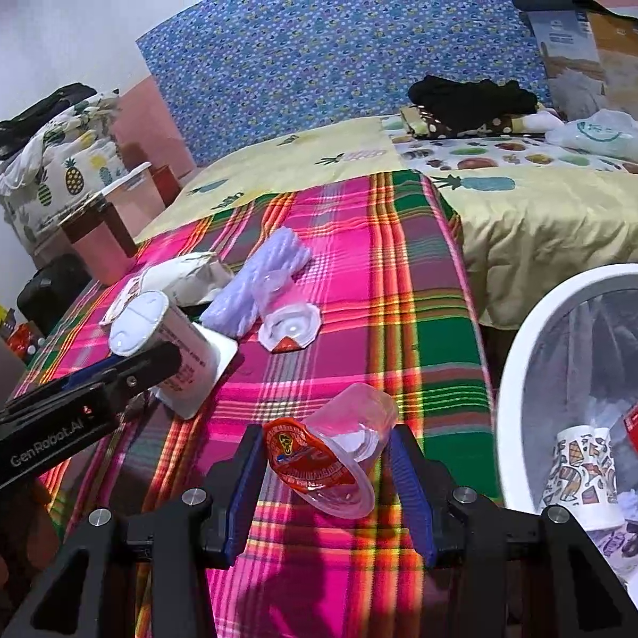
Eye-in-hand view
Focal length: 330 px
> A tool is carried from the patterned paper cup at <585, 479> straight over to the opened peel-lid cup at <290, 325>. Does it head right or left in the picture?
Left
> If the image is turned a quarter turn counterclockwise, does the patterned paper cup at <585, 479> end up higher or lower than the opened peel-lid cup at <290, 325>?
Higher
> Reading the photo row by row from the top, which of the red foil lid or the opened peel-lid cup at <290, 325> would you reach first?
The opened peel-lid cup
